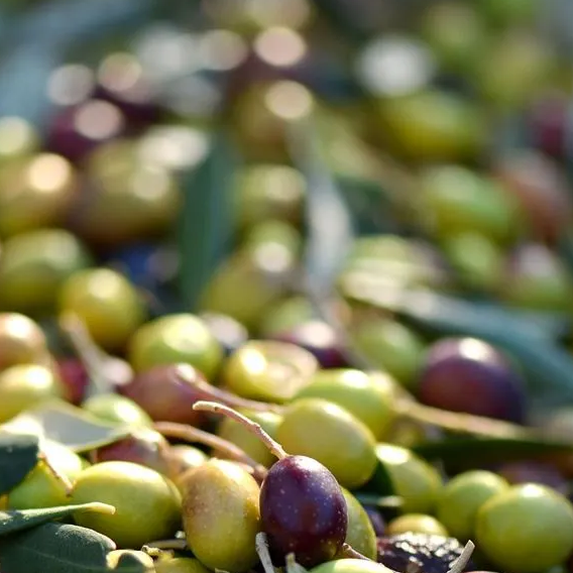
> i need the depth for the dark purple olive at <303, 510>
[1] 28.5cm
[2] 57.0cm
[1] 28.5cm
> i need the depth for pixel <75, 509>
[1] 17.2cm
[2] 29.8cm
[2] 29.8cm
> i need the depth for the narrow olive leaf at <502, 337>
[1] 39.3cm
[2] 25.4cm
[1] 39.3cm
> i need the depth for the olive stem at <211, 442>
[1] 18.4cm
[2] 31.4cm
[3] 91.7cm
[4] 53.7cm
[2] 31.4cm
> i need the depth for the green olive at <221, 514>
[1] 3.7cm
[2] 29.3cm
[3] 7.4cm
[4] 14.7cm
[2] 29.3cm
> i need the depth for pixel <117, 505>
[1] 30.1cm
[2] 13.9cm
[1] 30.1cm
